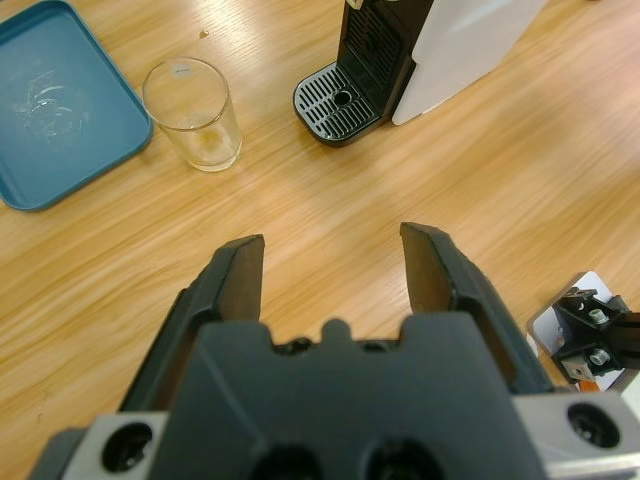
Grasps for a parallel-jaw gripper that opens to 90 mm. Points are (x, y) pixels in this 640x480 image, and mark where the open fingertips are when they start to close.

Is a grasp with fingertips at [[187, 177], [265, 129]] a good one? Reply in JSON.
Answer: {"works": false, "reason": "misses"}

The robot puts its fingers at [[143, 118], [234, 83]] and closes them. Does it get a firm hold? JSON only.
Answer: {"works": true}

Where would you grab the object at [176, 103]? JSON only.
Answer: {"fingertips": [[145, 124], [238, 88]]}

